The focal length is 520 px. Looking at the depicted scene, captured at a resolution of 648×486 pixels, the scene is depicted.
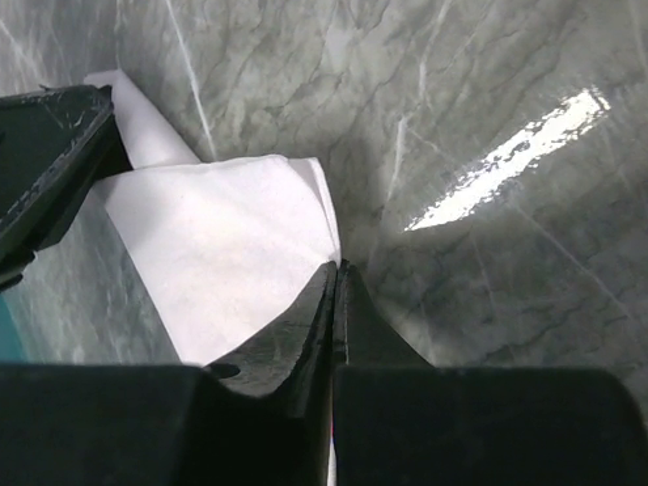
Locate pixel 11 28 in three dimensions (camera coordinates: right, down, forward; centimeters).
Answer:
(-17.3, -11.9, 28.8)

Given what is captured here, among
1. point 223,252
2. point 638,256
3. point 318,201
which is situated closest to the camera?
point 638,256

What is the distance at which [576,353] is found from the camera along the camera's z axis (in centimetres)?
11.5

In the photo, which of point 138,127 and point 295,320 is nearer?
point 295,320

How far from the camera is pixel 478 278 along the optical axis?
12.7cm

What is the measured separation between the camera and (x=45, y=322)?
0.382 meters

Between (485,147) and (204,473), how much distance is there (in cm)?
9.9

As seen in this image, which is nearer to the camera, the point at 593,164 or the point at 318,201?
the point at 593,164

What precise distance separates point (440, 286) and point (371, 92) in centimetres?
5.5

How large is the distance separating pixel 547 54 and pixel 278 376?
0.270 ft

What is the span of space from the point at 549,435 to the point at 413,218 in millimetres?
107

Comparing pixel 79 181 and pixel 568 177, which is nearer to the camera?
pixel 568 177

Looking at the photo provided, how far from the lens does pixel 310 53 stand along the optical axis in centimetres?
14.5

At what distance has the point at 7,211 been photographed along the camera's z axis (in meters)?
0.181

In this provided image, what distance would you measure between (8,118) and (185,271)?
8.2 centimetres

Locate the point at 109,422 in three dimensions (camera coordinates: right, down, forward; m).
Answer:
(-0.013, 0.011, 0.033)

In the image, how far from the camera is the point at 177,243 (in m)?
0.208

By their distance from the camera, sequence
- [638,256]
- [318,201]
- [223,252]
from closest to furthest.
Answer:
[638,256] < [318,201] < [223,252]

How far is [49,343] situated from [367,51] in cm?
35.3

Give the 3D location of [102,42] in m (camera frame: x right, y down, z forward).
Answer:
(-0.096, -0.087, 0.224)

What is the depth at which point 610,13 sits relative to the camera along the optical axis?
91 mm

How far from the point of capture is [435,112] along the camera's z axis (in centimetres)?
12.3

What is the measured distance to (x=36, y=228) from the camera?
0.219 metres
